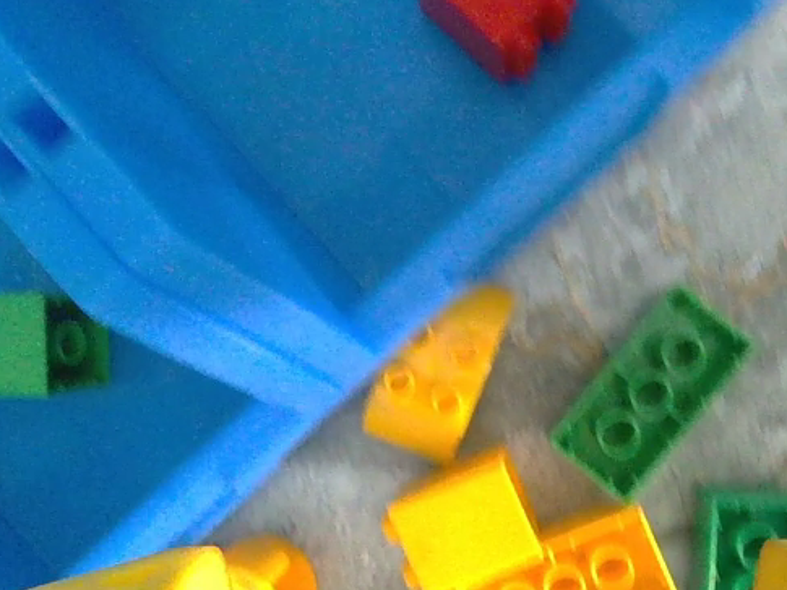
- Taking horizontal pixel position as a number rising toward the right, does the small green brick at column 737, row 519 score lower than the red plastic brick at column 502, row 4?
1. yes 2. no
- 2. no
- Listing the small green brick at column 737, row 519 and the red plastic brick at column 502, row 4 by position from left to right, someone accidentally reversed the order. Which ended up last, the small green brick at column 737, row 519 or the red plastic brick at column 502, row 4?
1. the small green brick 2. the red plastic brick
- 2. the red plastic brick
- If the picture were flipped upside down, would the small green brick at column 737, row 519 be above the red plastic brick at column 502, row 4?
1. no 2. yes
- 2. yes
